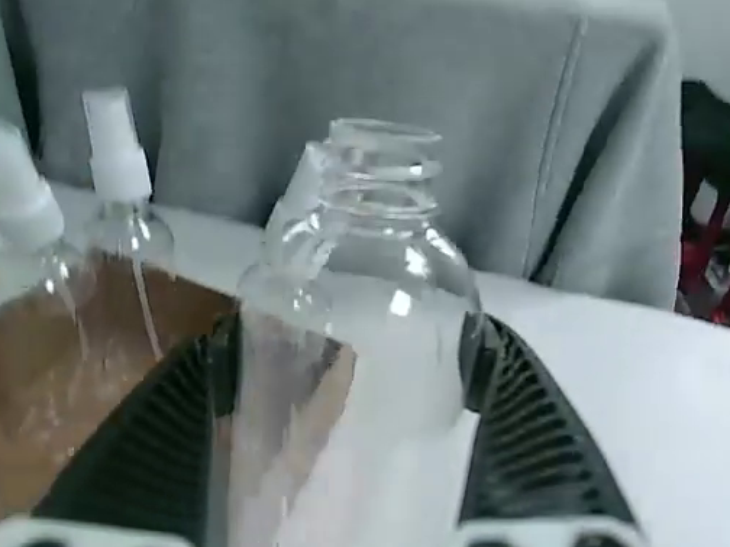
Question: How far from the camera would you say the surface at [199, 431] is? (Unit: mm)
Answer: 103 mm

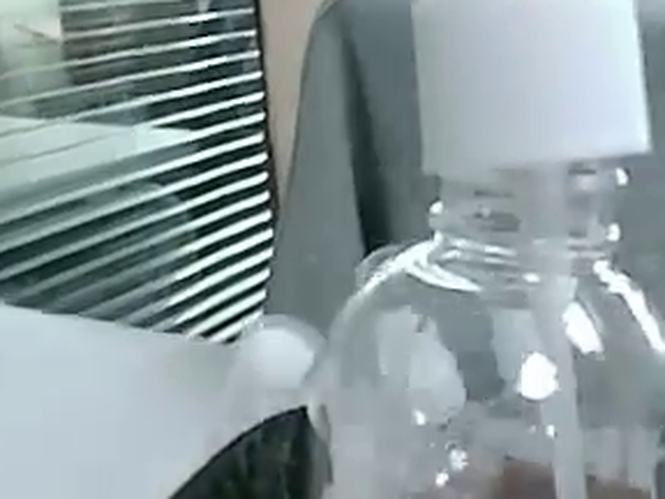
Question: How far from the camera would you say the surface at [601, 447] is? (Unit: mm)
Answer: 109 mm

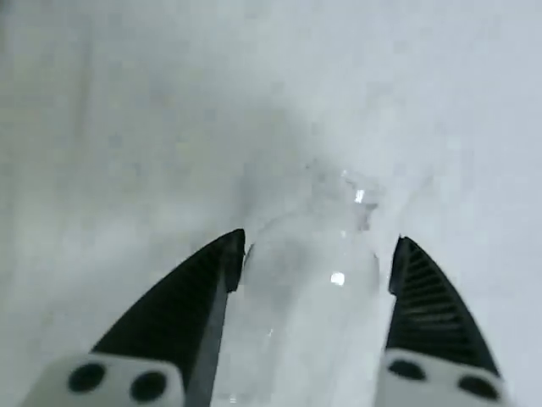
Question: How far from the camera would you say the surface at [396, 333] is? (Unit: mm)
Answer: 89 mm

